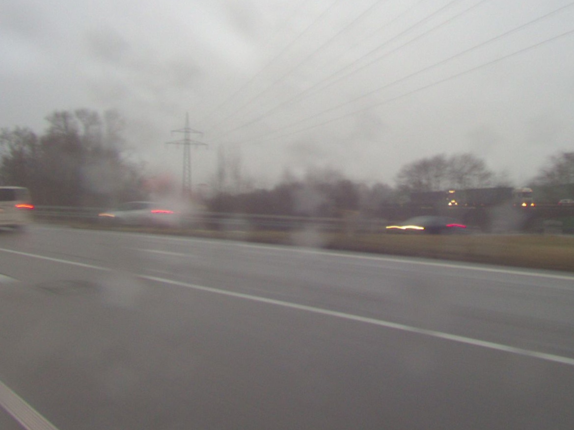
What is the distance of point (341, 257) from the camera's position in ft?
37.7

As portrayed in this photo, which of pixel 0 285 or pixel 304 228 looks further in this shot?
pixel 304 228

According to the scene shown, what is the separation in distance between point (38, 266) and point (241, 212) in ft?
89.3

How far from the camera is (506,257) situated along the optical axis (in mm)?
9733

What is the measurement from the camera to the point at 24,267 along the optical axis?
11.2 metres

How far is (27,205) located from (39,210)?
0.51 metres

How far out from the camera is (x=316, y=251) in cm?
1265

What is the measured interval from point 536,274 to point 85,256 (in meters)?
10.5

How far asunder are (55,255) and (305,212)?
25317mm

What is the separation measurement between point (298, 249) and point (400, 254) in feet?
9.75

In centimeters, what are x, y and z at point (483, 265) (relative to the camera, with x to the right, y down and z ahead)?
(389, 97, 941)

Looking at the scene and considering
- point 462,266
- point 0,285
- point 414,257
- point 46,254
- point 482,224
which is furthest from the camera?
point 482,224

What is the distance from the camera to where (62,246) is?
15433 mm

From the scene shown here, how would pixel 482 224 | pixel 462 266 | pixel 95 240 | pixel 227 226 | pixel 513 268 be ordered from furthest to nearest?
pixel 482 224 > pixel 227 226 > pixel 95 240 > pixel 462 266 > pixel 513 268

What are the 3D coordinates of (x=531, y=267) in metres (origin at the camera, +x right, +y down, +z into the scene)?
(4.57, 0.97, 8.79)

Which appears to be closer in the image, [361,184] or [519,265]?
[519,265]

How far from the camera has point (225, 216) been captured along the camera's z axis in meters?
37.3

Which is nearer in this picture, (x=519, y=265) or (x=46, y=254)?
(x=519, y=265)

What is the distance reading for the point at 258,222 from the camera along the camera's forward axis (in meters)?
36.8

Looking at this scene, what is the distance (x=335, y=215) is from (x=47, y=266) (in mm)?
28711

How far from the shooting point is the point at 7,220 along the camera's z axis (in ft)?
65.1

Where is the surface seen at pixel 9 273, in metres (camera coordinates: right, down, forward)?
(-5.36, 1.08, 10.28)

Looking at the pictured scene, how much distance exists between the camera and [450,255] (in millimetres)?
10662
